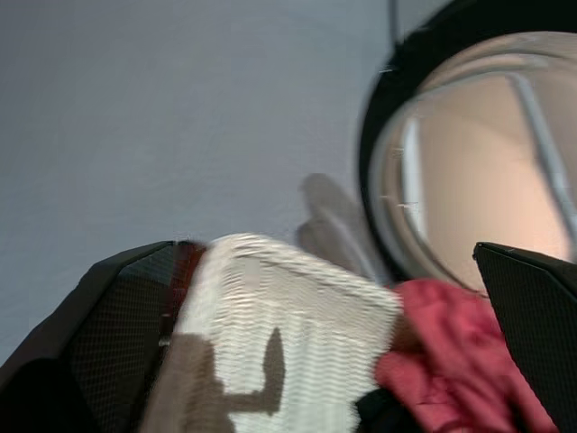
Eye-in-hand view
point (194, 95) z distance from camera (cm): 91
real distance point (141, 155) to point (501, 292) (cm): 79
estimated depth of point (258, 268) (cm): 29
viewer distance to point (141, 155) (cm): 77
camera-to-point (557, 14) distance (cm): 30
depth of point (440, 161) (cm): 38
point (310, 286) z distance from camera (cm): 31
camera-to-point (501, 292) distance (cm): 9
